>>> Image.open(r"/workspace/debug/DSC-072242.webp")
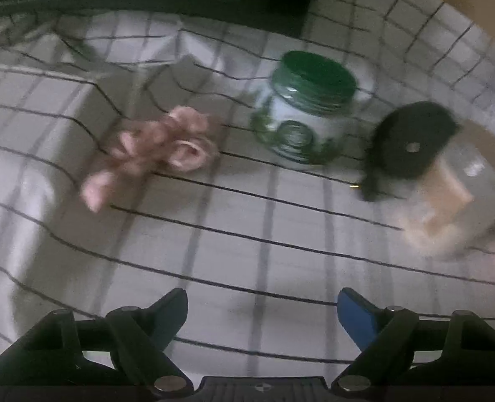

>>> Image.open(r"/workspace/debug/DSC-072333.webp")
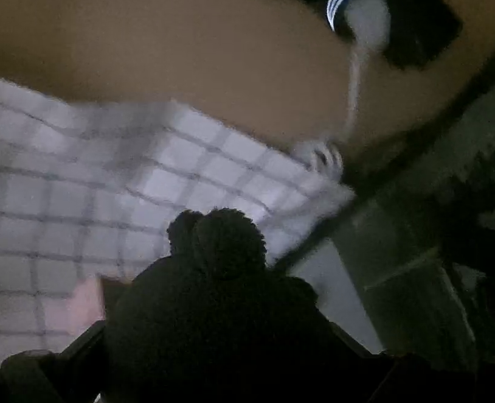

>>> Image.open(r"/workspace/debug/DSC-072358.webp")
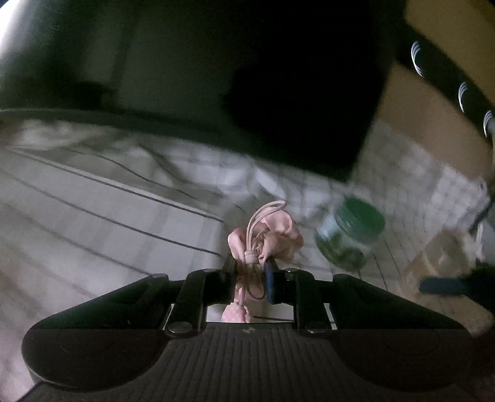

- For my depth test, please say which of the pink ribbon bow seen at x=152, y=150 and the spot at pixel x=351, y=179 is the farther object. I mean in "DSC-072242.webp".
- the spot at pixel x=351, y=179
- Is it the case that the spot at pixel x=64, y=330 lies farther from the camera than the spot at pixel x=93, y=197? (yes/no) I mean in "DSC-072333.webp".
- no
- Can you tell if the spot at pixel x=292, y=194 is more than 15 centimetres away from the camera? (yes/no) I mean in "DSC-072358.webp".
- yes
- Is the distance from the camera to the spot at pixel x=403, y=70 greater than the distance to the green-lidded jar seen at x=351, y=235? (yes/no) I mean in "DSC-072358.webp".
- yes
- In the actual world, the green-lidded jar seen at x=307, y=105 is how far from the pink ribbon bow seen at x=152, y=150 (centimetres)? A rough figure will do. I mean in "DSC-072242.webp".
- about 12 centimetres
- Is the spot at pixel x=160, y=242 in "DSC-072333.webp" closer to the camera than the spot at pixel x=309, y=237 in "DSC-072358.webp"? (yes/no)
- no
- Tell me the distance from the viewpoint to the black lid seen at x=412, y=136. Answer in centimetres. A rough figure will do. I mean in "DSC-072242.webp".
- about 25 centimetres
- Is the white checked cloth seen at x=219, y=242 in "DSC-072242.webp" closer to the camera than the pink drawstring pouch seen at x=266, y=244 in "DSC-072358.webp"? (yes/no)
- no
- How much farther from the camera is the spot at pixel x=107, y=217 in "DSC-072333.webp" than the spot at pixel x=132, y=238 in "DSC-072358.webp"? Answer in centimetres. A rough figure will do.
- 24 centimetres
